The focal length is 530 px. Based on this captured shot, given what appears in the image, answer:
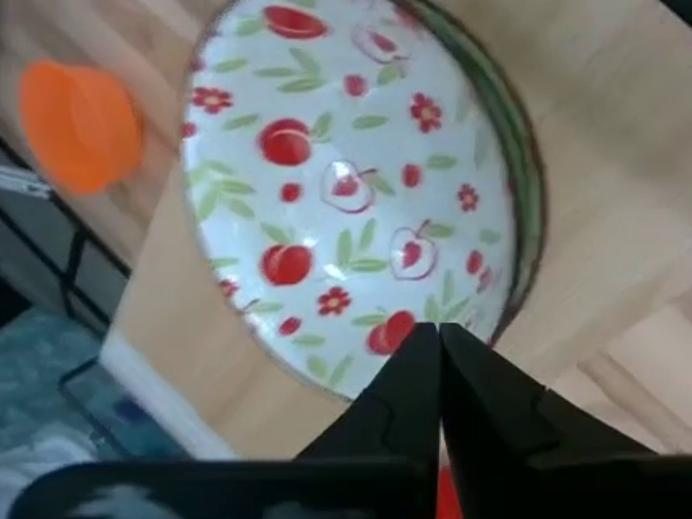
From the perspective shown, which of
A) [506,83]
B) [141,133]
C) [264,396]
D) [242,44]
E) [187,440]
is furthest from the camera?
[141,133]

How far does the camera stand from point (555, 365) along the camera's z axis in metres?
0.21

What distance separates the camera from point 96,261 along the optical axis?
7.768ft

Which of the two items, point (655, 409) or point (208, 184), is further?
point (655, 409)

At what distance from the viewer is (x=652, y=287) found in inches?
6.78

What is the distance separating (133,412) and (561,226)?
1.121 ft

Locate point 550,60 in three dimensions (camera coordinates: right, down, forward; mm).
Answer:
(65, -63, 163)

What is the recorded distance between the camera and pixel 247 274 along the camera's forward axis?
0.19 metres

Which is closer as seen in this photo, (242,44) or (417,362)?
(417,362)

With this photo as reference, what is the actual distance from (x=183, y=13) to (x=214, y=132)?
30.9 cm

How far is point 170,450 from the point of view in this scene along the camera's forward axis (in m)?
0.40

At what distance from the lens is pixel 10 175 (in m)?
0.62

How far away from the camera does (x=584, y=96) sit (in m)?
0.16

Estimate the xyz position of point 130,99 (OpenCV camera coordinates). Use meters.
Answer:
(-0.193, -0.144, 0.497)

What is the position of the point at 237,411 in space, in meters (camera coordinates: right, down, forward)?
(-0.068, 0.096, 0.341)

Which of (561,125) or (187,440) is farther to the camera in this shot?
(187,440)

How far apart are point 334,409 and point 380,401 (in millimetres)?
228

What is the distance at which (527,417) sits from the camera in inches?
2.56

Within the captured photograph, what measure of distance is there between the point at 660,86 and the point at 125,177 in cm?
50.7

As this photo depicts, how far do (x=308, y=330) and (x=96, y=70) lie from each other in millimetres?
426

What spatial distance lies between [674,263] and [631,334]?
19.1 centimetres

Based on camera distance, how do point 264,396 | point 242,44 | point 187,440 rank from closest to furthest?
point 242,44
point 264,396
point 187,440

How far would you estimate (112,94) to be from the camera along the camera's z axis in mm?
480
